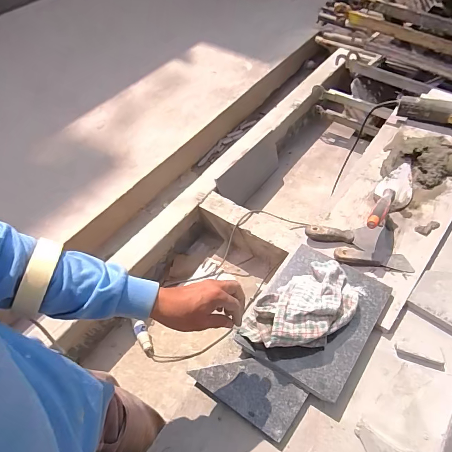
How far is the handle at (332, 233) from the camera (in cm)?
73.6
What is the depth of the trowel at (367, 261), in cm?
70.6
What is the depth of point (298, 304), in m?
0.570
